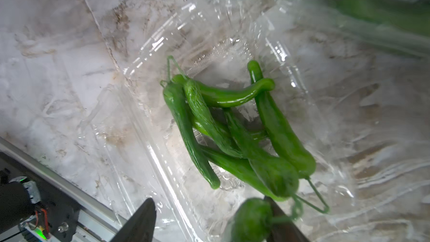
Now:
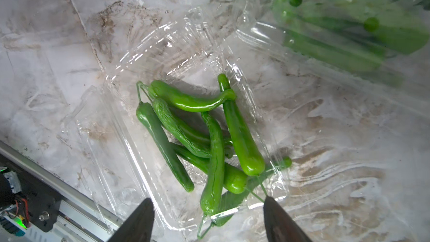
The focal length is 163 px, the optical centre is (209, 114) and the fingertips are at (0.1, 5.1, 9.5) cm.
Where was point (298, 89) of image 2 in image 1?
[347, 73]
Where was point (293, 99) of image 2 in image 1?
[341, 86]
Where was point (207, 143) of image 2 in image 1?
[240, 141]
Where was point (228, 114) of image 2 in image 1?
[262, 107]
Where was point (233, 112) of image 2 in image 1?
[268, 104]
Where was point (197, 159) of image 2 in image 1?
[227, 161]
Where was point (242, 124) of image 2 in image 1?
[280, 118]
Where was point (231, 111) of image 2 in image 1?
[266, 104]
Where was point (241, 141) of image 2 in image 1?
[281, 137]
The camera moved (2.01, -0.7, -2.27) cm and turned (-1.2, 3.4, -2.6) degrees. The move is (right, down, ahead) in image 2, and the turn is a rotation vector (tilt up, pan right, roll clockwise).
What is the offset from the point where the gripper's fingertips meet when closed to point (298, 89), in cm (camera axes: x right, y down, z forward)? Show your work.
Same point in image 1: (347, 73)
Lens distortion: small
Corrected for the turn = (347, 73) rotated by (1.2, -3.4, 2.6) degrees = (333, 77)
Disparity in x = 333 - 298 = 35 px
Pixels from centre = 333 - 209 = 124 px
Depth = (focal length * move right - pixels from centre * move ahead) / disparity = (163 * 2.01 - 124 * (-2.27)) / 35 = (327.63 - (-281.48)) / 35 = 609.11 / 35 = 17.4 cm
Right of the camera ≈ 9.6 cm
Down from the camera ≈ -2.5 cm
Offset = (right, down, depth) - fingertips = (9.6, -2.5, 17.4) - (0.1, 5.1, 9.5) = (9.5, -7.6, 7.9) cm
Between the fingers? no
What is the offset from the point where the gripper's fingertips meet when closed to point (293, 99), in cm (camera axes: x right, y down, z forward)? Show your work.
Same point in image 1: (341, 86)
Lens distortion: small
Corrected for the turn = (341, 86) rotated by (1.2, -3.4, 2.6) degrees = (327, 89)
Disparity in x = 327 - 293 = 34 px
Pixels from centre = 327 - 209 = 118 px
Depth = (focal length * move right - pixels from centre * move ahead) / disparity = (163 * 2.01 - 118 * (-2.27)) / 34 = (327.63 - (-267.86)) / 34 = 595.49 / 34 = 17.5 cm
Right of the camera ≈ 9.1 cm
Down from the camera ≈ -1.4 cm
Offset = (right, down, depth) - fingertips = (9.1, -1.4, 17.5) - (0.1, 5.1, 9.5) = (9.0, -6.5, 8.0) cm
Between the fingers? no
